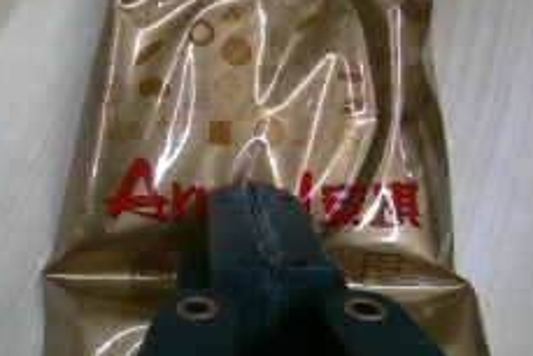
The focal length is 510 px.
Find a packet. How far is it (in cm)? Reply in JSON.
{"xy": [264, 75], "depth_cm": 9.3}
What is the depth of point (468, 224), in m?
0.128
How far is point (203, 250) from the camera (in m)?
0.092
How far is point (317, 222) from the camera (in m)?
0.091
